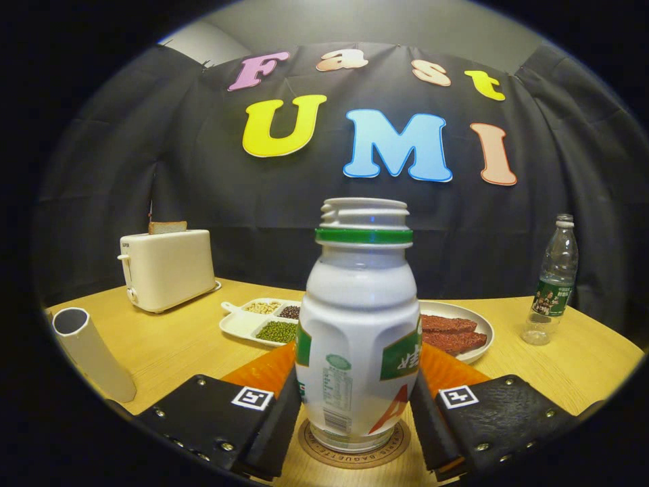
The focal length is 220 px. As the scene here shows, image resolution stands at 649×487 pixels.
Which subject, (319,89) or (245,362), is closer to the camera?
(245,362)

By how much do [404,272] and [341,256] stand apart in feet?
0.090

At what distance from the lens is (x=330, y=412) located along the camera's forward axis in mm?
79

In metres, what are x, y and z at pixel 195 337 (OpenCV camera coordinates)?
(-0.210, 0.162, 0.273)

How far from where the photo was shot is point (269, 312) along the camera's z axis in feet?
1.143

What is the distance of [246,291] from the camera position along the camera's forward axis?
0.504 metres

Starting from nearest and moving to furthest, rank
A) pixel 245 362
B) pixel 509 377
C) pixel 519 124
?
pixel 509 377
pixel 245 362
pixel 519 124

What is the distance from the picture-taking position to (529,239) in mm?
508

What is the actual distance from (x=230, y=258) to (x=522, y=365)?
0.847 meters

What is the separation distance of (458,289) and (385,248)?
2.116ft

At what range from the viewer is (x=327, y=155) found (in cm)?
65.8

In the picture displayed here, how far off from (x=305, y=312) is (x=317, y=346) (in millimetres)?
17

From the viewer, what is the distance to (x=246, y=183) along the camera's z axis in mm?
732

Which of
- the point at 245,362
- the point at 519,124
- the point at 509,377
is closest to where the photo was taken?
the point at 509,377

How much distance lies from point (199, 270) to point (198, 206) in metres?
0.478

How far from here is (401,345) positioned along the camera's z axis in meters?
0.075

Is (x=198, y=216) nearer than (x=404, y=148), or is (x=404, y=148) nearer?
(x=404, y=148)

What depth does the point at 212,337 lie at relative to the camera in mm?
284

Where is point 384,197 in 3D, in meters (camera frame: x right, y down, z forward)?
(0.172, -0.158, 0.620)

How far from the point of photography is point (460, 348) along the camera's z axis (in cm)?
22.4

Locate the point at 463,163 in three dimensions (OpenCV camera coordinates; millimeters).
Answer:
(425, -300, 557)

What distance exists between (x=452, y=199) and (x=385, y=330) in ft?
2.106

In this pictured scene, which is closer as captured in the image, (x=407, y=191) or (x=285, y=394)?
(x=285, y=394)
